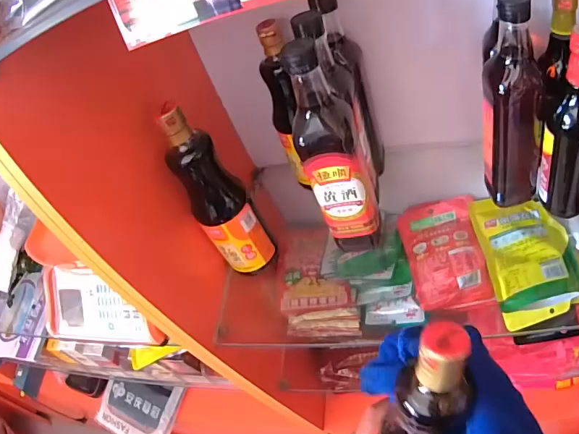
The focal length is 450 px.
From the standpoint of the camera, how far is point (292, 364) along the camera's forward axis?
709 mm

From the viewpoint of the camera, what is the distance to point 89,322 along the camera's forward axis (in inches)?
22.20

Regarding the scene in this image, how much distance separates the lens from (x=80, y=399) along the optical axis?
1.267 meters

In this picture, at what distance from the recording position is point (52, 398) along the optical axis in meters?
1.170

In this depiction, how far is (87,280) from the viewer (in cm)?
57.1

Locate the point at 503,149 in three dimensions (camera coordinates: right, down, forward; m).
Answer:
(0.227, -0.076, 0.436)

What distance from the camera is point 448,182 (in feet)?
2.239

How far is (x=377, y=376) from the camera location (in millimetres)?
322

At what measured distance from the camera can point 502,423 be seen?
0.255 m

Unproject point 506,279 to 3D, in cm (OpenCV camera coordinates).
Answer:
(30.1, 8.9, 56.7)

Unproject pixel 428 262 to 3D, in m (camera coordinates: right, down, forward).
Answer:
(0.204, 0.067, 0.633)

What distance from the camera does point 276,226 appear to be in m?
0.717
